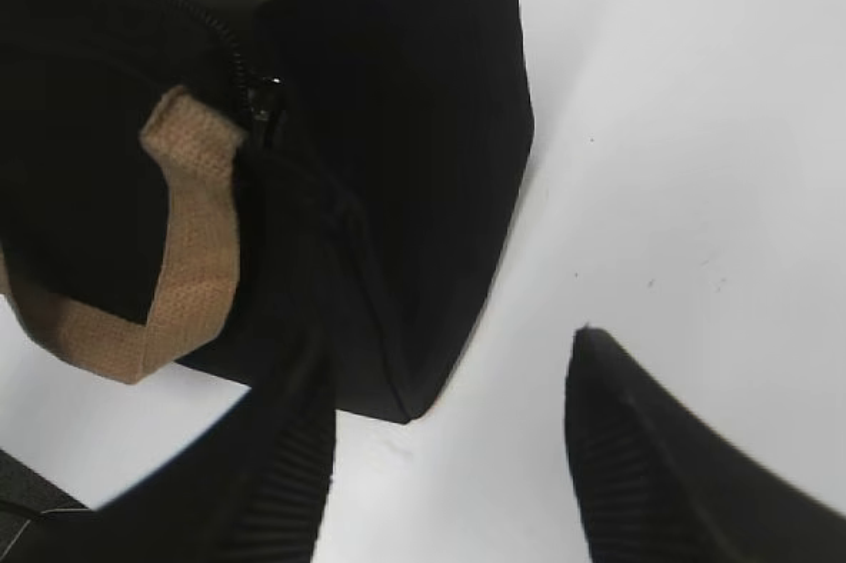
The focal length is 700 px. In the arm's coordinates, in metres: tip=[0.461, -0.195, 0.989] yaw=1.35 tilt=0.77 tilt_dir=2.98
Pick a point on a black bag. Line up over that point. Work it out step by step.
Black bag: at (322, 90)
Going straight down, the gripper lands at: (469, 454)
Gap right in the image ~ -0.033 m
Gap up in the image ~ 0.080 m
Image right, in the arm's axes = (cos(yaw), sin(yaw)) = (cos(1.35), sin(1.35)) = (0.219, 0.976)
Image up, in the arm's axes = (-sin(yaw), cos(yaw)) = (-0.976, 0.219)
Move = gap right * image right + gap up * image up = -0.033 * (0.219, 0.976) + 0.080 * (-0.976, 0.219) = (-0.085, -0.015) m
New position = tip + move = (0.461, -0.195) + (-0.085, -0.015) = (0.376, -0.210) m
Distance to move = sqrt((-0.085)**2 + (-0.015)**2) = 0.086 m
Already lined up (within 0.02 m)? 0.086 >= 0.02, so no
